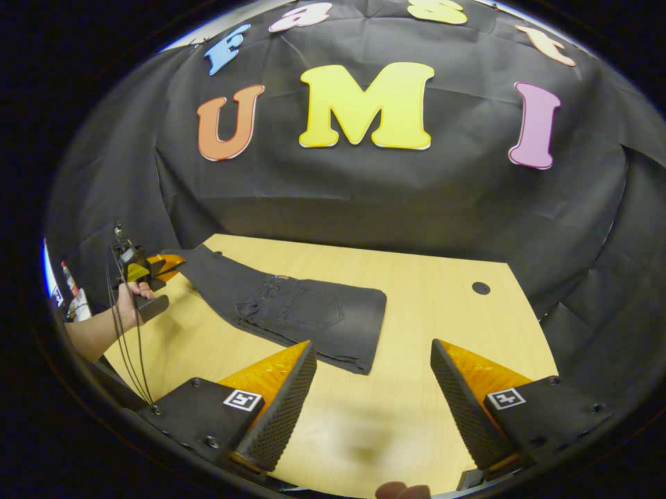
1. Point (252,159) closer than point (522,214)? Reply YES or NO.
NO
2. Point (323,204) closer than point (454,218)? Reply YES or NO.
NO
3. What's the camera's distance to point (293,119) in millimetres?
562 mm, roughly.
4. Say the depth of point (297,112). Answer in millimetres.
Approximately 547 mm.
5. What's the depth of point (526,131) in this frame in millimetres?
Depth: 355 mm.
